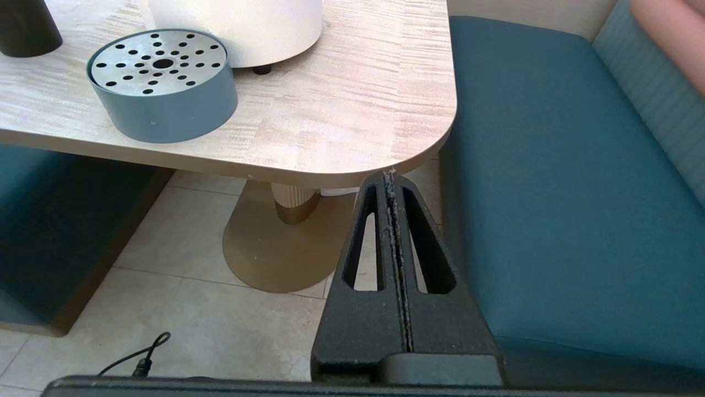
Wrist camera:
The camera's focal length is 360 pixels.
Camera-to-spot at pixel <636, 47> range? 1149 millimeters
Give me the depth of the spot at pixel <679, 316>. 584 millimeters
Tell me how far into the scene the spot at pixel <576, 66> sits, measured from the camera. 1128 millimeters
